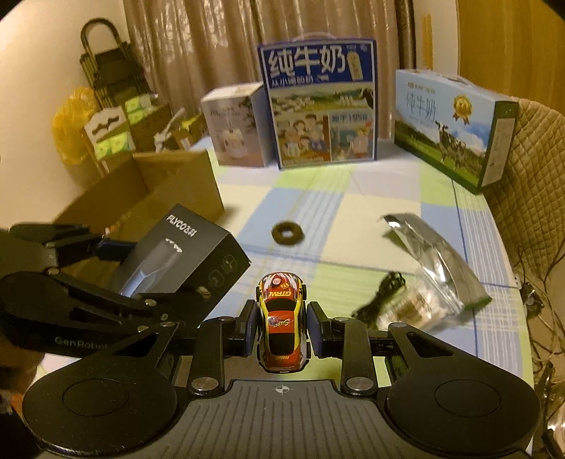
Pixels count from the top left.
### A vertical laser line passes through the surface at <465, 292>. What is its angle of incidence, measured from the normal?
Approx. 28°.

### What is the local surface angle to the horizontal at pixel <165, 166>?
Approx. 87°.

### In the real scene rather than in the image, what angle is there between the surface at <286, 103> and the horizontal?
Approx. 89°.

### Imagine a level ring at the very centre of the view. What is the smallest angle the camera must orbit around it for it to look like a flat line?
Approx. 40°.

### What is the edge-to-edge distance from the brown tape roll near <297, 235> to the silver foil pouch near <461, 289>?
Approx. 122 mm.

